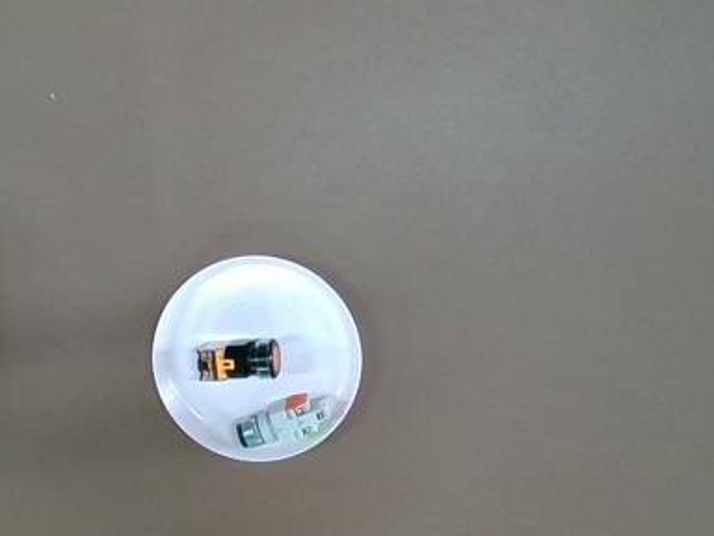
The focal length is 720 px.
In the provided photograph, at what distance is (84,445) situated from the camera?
64.6 cm

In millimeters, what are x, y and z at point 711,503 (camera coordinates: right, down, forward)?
(320, 214, 669)

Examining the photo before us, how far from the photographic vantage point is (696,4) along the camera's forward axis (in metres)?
0.629

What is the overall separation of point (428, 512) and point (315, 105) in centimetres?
38.2

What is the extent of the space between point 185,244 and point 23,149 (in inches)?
6.56

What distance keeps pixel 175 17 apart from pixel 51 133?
14.9 centimetres

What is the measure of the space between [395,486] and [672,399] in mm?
259

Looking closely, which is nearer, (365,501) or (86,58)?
(86,58)

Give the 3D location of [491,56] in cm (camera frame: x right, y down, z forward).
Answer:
(11.2, -17.8, 62.7)

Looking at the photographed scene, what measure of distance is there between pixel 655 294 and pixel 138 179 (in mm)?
465

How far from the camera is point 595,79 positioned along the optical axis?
631mm

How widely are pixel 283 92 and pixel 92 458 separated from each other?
0.378m

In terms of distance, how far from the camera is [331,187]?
0.633 metres

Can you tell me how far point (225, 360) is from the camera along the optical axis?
23.72 inches

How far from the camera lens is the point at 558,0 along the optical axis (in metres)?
0.625

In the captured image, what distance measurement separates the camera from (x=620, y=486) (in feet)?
2.183

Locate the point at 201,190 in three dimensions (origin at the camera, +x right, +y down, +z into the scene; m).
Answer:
(-0.138, -0.068, 0.629)

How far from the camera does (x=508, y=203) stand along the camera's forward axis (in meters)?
0.639

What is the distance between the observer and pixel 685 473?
66.6 centimetres
